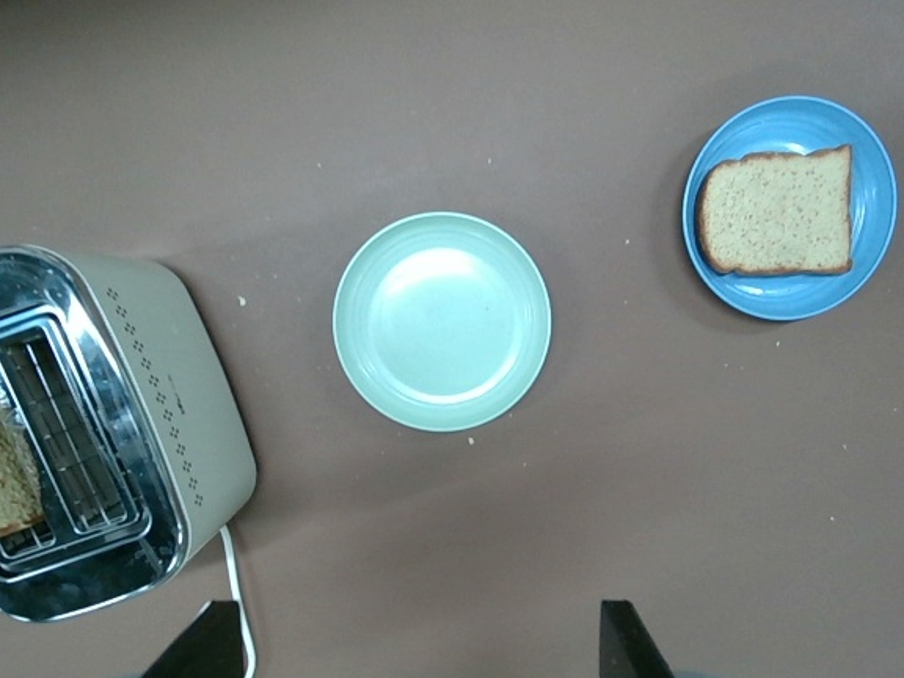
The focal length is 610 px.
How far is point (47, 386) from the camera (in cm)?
41.8
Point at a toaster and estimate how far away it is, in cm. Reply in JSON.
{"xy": [88, 346], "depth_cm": 39.3}
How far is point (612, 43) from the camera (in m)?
0.545
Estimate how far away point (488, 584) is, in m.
0.614
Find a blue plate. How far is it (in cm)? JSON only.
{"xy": [787, 124], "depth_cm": 55.0}
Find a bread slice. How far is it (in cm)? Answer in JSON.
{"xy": [772, 207], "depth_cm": 54.8}
